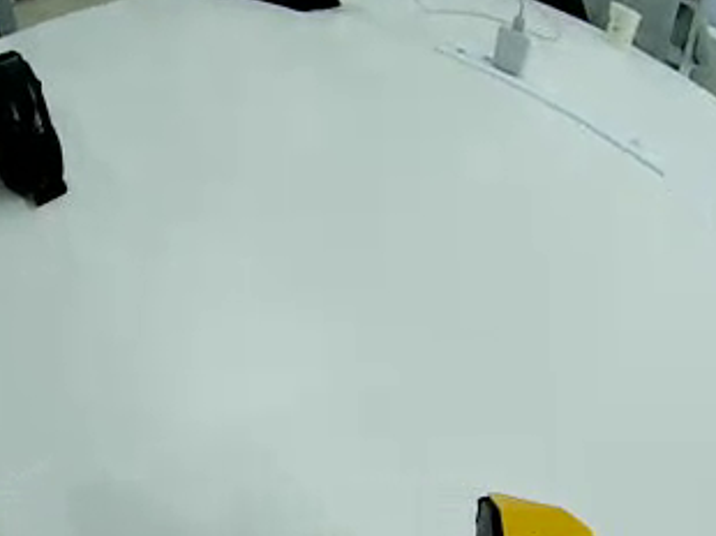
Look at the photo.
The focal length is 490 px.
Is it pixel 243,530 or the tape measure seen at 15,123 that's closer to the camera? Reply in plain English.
Of pixel 243,530 and the tape measure seen at 15,123, the lower depth value goes to pixel 243,530.
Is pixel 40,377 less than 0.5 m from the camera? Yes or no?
Yes
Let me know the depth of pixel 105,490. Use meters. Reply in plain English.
The distance between the lens and pixel 105,490 is 0.157 m.
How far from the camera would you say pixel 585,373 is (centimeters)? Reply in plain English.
Pixel 585,373 sits 24.2 cm from the camera.
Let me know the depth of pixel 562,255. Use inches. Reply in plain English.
Looking through the camera, pixel 562,255 is about 11.9 in away.
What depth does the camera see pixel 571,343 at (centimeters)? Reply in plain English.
Pixel 571,343 appears at a camera distance of 25.4 cm.
